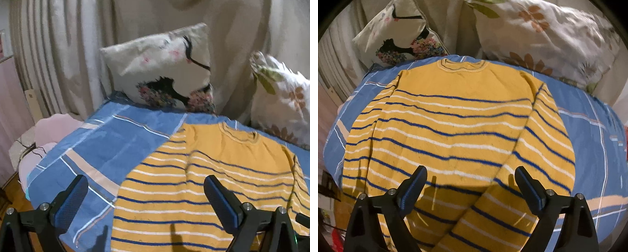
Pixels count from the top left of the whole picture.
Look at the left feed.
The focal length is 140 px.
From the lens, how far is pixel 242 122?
492 mm

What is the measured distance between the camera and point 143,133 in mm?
415

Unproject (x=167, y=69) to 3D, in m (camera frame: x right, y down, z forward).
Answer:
(0.037, -0.163, 0.392)

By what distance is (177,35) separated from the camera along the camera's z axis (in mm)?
338

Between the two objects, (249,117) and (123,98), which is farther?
(123,98)

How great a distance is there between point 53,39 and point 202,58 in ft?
2.610

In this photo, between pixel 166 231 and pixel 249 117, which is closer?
pixel 166 231

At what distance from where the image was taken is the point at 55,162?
32.7 cm

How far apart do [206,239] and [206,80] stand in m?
0.407

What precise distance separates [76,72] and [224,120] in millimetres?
700

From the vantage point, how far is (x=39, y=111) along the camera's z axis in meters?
0.984

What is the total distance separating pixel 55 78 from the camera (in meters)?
0.743

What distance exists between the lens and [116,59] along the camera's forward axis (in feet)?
1.438

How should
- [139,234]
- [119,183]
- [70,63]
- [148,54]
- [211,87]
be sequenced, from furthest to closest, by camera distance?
[70,63], [211,87], [148,54], [119,183], [139,234]

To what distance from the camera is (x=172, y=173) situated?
0.286 metres

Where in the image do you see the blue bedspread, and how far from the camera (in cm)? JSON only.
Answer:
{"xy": [109, 145], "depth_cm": 38.2}

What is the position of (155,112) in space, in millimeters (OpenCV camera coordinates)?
(2, -48, 500)

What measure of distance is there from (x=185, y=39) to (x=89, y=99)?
22.33 inches
